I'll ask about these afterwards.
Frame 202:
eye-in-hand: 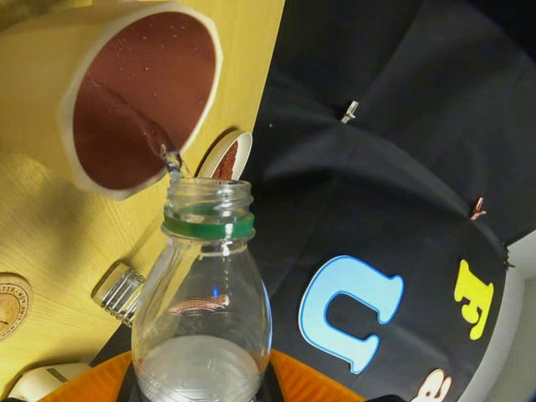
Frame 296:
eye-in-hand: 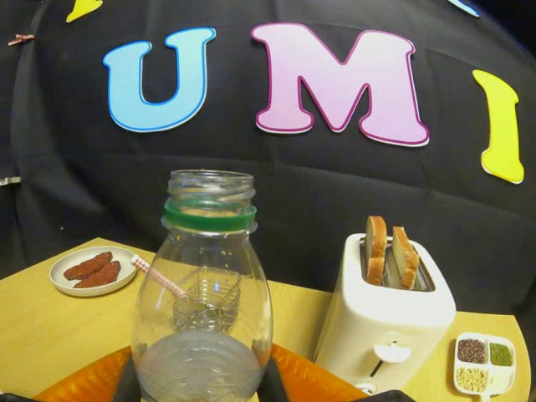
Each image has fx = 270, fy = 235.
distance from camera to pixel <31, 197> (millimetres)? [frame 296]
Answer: Approx. 745 millimeters.
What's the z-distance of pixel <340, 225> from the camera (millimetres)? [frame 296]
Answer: Approx. 542 millimeters.
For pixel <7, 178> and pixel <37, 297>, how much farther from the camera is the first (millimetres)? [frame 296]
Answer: Approx. 323 millimeters.
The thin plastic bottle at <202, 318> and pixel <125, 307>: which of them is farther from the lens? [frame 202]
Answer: Pixel <125, 307>.
